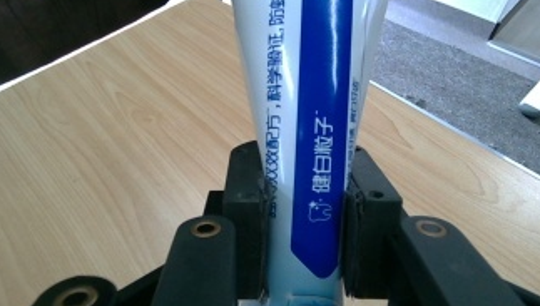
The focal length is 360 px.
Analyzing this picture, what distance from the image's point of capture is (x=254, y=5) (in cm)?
7.6

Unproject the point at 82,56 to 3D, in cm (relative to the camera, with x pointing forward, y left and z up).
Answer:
(44.5, 23.3, 12.1)

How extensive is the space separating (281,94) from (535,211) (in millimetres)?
319

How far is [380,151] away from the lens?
344mm

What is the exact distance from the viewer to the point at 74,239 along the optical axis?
11.66 inches

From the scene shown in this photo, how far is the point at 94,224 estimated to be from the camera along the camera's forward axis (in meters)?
0.30

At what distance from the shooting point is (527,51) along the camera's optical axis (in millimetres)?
1370

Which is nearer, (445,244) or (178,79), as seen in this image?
(445,244)

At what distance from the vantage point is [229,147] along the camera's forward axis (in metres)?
0.35

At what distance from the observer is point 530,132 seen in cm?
114.4

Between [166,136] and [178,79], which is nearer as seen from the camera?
[166,136]

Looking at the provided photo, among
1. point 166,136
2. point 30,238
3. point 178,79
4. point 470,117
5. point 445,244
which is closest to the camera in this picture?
point 445,244

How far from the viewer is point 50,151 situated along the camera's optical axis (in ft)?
1.16

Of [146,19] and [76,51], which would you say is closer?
[146,19]

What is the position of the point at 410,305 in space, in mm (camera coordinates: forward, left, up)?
(68, -26, -28)

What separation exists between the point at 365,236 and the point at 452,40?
157.1cm

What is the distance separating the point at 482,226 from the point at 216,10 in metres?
0.41

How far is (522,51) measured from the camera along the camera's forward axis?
53.97 inches

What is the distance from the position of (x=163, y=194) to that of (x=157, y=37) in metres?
0.24

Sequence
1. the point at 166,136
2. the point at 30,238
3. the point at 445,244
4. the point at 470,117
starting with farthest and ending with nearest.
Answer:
the point at 470,117
the point at 166,136
the point at 30,238
the point at 445,244

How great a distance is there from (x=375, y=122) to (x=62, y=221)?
0.30 meters

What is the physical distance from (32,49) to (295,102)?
1339 millimetres

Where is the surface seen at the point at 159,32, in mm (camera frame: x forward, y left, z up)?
(469, 144, 157)
